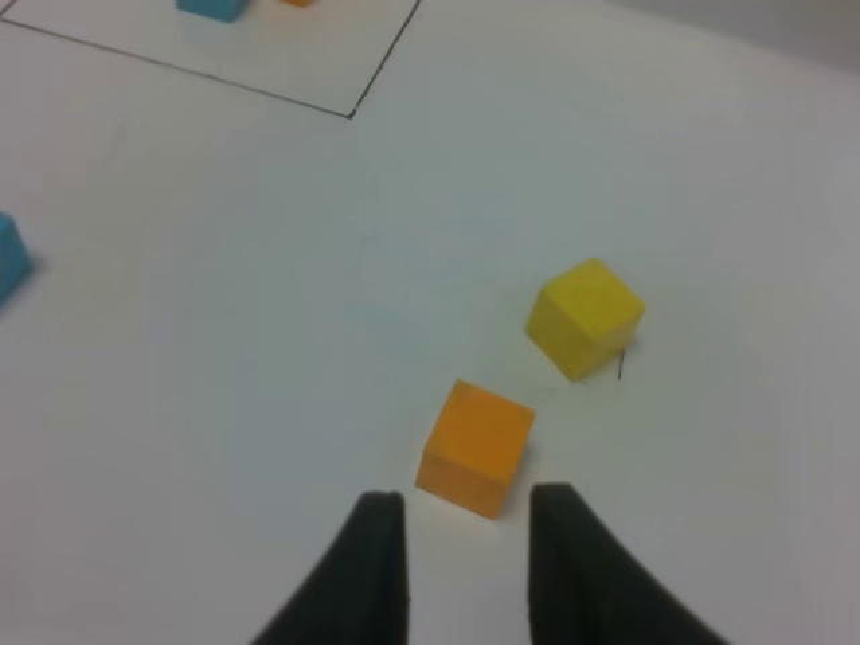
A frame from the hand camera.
**Question:** Is the orange cube at [477, 448] left or right of the gripper, and by how much? Tell me briefly.
**Answer:** For the orange cube at [477, 448]: 0.024 meters right.

**Question:** Left of the end effector or right of it, where's the yellow cube at [585, 319]? Tell me briefly.
**Answer:** I'm going with right.

**Question:** please estimate depth for the orange cube at [477, 448]
Tell me briefly.
**Answer:** Around 0.359 meters.

**Question:** Going 0.5 meters along the direction the fingers point: short of the yellow cube at [585, 319] still?
**Answer:** no

